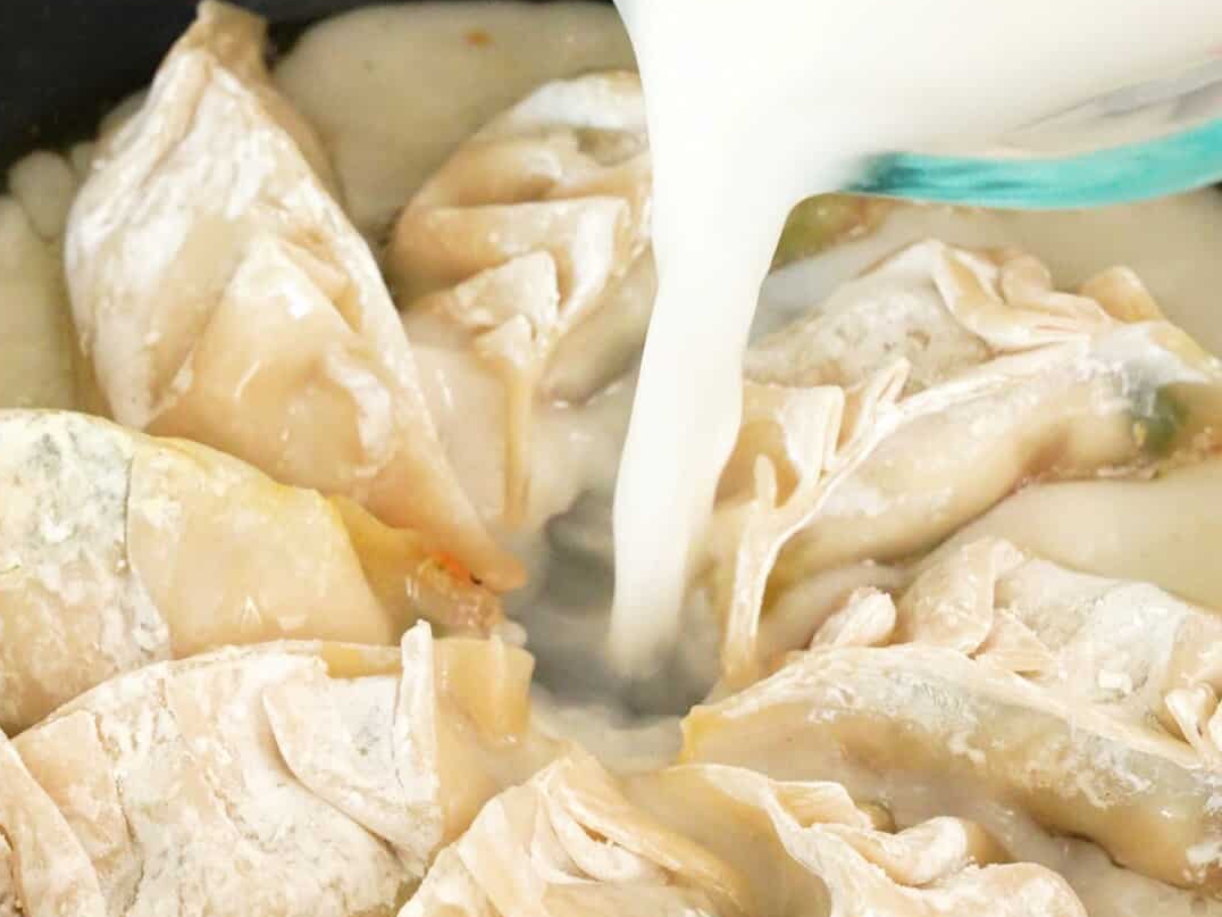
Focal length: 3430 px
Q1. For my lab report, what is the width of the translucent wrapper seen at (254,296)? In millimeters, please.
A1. Approx. 41 millimeters.

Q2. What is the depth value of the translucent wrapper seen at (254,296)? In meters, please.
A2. Approx. 0.46 meters.

